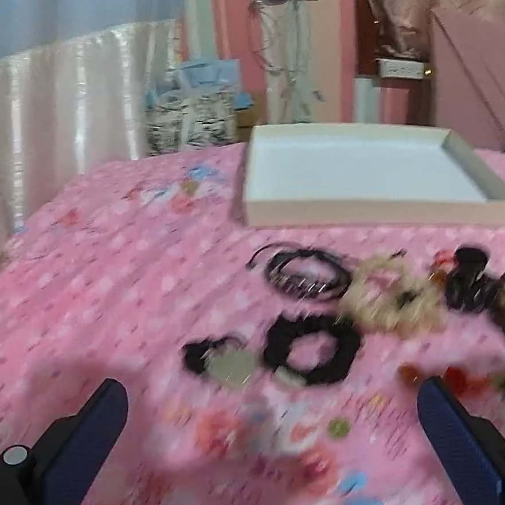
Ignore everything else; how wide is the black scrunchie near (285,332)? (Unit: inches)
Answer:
About 2.5 in, judging by the image.
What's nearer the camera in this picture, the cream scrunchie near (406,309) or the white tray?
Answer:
Going with the cream scrunchie.
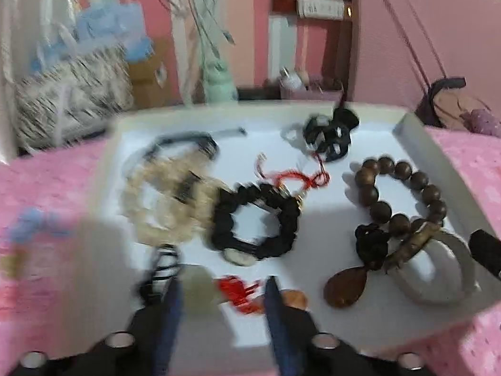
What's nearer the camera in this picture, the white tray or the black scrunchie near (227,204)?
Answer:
Going with the white tray.
